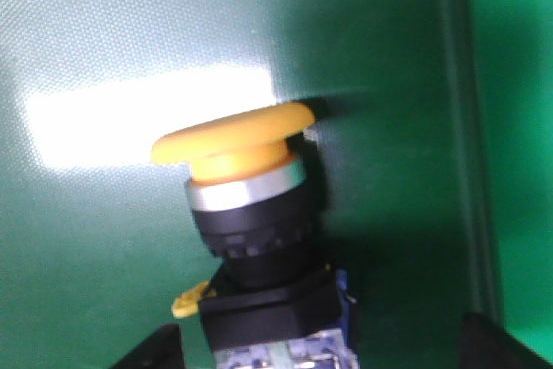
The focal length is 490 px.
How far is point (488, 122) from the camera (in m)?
0.196
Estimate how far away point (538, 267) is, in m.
0.210
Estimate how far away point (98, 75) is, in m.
0.134
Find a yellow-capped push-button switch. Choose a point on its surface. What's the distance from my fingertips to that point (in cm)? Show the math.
Where the fingertips would meet: pixel (329, 357), depth: about 11.7 cm
Yellow-capped push-button switch: pixel (241, 146), depth: about 10.9 cm
Forward = object depth - fingertip depth = 10.9 - 11.7 = -0.8 cm
Right of the fingertips: about -2.0 cm
Down from the fingertips: about -4.9 cm
Distance = sqrt(forward^2 + right^2 + down^2) = sqrt((-0.8)^2 + (-2.0)^2 + (-4.9)^2) = 5.4 cm
